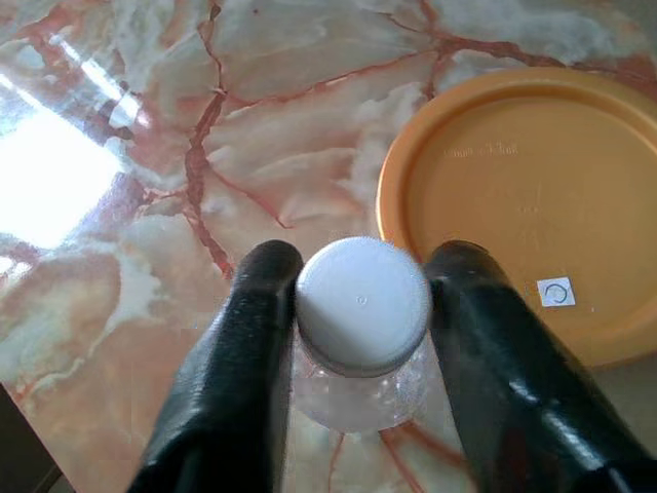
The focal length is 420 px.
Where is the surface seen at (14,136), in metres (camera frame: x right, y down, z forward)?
(-0.230, -0.080, 0.300)

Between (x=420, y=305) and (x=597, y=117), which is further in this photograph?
(x=597, y=117)

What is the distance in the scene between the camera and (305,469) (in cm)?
18.9

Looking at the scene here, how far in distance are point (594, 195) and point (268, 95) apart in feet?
0.648

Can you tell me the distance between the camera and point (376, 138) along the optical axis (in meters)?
0.245

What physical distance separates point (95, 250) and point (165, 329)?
73 millimetres

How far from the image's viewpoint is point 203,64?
0.955 feet

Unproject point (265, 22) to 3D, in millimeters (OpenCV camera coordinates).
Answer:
(-47, -161, 296)

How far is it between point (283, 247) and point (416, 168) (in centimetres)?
9.1

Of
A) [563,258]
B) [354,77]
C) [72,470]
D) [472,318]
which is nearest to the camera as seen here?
[472,318]

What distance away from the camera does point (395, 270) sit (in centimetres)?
8.6

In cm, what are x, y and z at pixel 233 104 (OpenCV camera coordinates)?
(-6.5, -9.4, 27.3)

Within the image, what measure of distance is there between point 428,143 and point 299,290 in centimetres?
11.4

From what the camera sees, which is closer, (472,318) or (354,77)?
(472,318)

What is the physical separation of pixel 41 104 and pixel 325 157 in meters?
0.227

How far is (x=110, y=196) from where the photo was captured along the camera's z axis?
263 mm

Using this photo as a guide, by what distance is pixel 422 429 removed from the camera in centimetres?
18.7

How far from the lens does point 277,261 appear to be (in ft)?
0.312

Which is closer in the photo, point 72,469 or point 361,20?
point 72,469

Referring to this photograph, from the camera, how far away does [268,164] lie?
9.90 inches

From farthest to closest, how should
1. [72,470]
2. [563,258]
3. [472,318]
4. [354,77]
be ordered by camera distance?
[354,77], [72,470], [563,258], [472,318]

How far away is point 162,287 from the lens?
23.3cm

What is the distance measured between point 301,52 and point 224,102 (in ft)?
0.203
